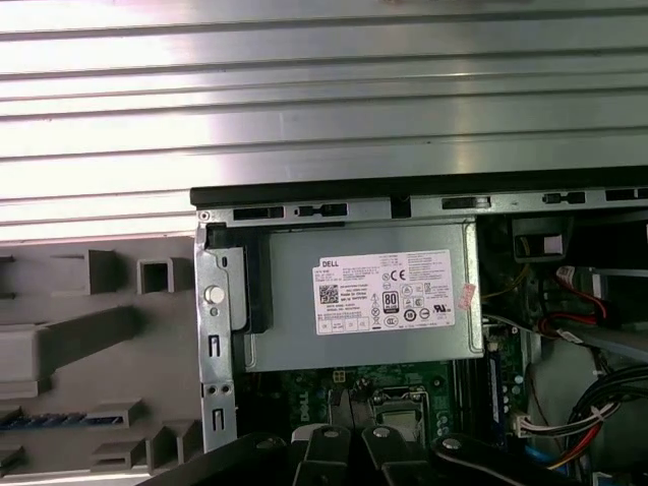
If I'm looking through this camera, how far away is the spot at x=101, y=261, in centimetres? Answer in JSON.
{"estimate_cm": 35}
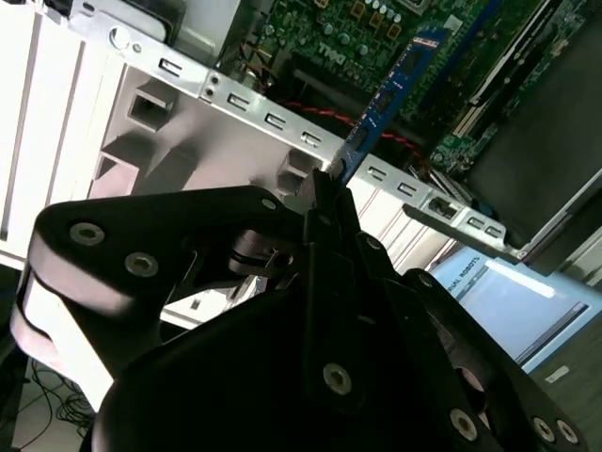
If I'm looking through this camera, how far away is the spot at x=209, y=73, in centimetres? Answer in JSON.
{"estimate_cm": 19}
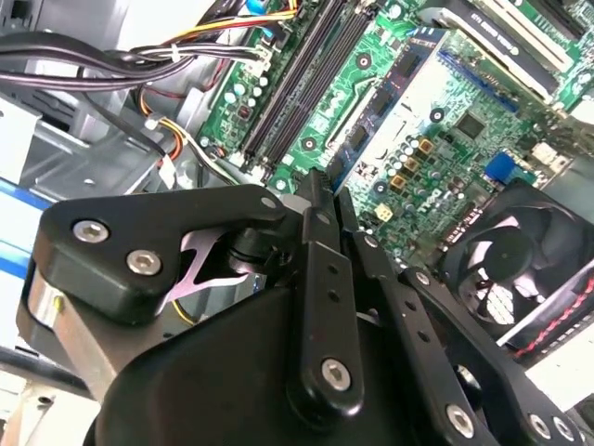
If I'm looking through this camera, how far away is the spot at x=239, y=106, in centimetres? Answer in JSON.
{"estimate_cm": 28}
